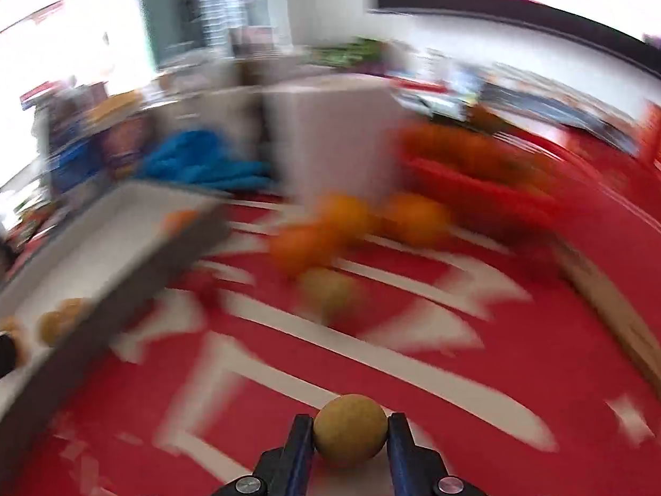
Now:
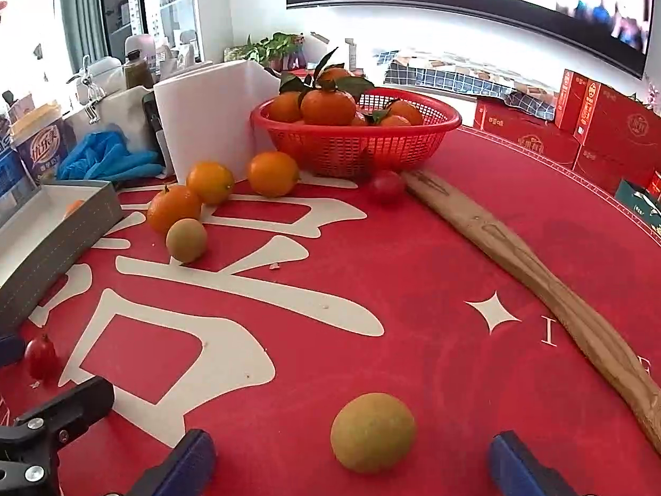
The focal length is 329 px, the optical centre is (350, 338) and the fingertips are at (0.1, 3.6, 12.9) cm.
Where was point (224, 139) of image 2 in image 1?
[357, 168]
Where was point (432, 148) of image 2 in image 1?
[580, 217]
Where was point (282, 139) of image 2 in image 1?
[435, 186]
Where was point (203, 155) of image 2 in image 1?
[333, 184]
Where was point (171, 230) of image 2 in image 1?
[308, 276]
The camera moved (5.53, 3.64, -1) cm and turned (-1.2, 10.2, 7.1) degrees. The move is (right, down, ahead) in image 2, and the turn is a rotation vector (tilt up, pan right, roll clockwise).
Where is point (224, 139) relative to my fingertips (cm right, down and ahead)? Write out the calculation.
In image 1: (357, 168)
Lens distortion: too large to triangulate
Estimated depth ≈ 20.2 cm
Right of the camera ≈ -9.5 cm
Down from the camera ≈ -15.0 cm
From the fingertips = (right, down, depth) - fingertips = (-9.5, -15.0, 20.2) - (0.1, 3.6, 12.9) = (-9.6, -18.6, 7.3) cm
Would the fingertips close on that exact spot? no
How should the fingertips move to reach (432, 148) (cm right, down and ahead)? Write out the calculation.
In image 1: (580, 217)
Lens distortion: too large to triangulate
Estimated depth ≈ 21.6 cm
Right of the camera ≈ 6.3 cm
Down from the camera ≈ -14.5 cm
From the fingertips = (right, down, depth) - fingertips = (6.3, -14.5, 21.6) - (0.1, 3.6, 12.9) = (6.2, -18.1, 8.7) cm
Would the fingertips close on that exact spot? no
